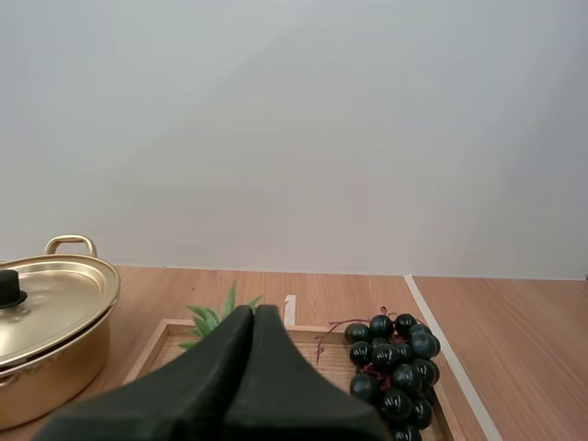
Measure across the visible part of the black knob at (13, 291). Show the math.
Physical size ≈ 2.9 cm
Opposite edges: (13, 270), (13, 305)
Size in the image = 305 − 270 = 35 px
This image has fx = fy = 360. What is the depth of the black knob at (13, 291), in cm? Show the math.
Distance = focal length × physical size / size in the image = 360 × 2.9 / 35 = 29.8 cm
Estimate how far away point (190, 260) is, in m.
0.51
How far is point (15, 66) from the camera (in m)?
0.42
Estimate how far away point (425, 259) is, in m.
0.50
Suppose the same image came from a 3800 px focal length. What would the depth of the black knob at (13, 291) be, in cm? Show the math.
Distance = focal length × physical size / size in the image = 3800 × 2.9 / 35 = 314.9 cm
